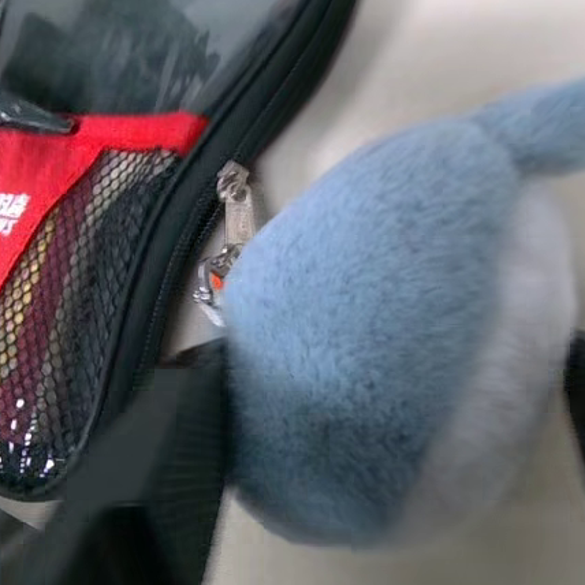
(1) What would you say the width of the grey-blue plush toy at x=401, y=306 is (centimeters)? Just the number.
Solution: 5.4
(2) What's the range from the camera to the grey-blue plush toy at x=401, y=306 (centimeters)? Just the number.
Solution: 7.4
